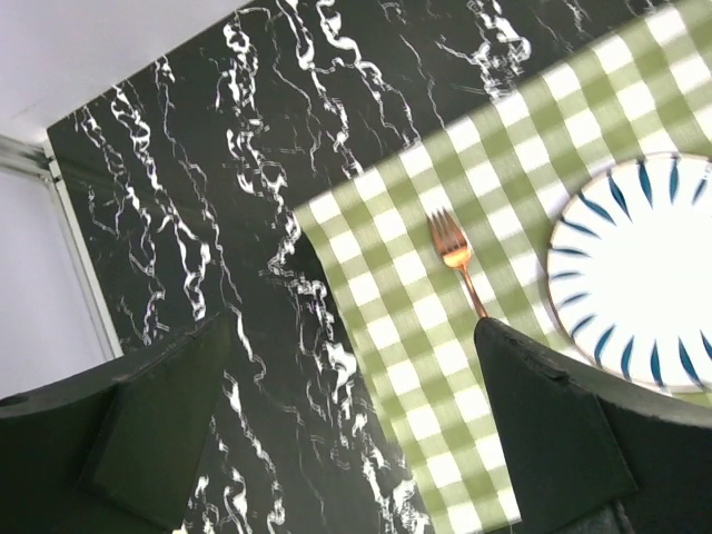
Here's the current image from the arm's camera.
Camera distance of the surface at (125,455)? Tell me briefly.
Estimated at 0.083 metres.
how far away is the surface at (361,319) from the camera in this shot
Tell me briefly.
Looks like 0.438 metres.
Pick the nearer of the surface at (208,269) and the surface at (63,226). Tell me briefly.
Going with the surface at (208,269).
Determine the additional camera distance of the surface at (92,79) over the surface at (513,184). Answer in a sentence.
The surface at (92,79) sits 0.089 metres further back.
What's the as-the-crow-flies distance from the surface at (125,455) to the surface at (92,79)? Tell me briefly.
About 0.561 metres apart.
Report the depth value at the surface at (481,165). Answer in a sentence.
I'd say 0.419 metres.
